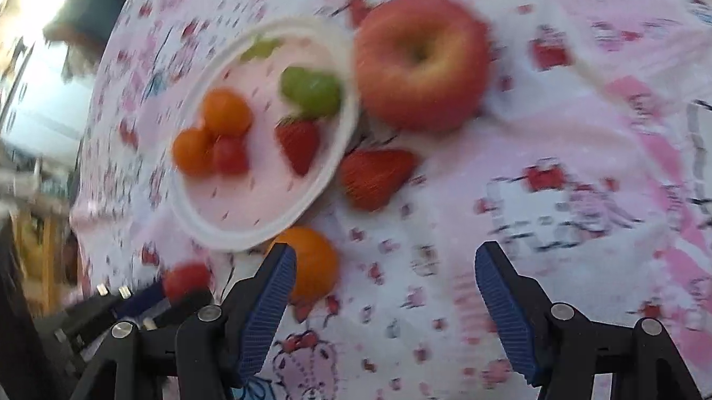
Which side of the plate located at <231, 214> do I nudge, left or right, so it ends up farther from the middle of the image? right
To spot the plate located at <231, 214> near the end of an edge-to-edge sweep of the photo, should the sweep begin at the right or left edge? right
